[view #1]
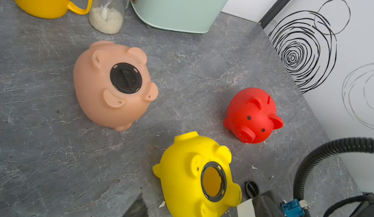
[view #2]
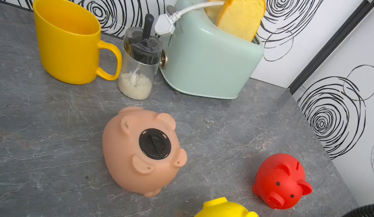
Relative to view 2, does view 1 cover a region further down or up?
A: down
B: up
A
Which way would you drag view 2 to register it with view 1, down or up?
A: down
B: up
B
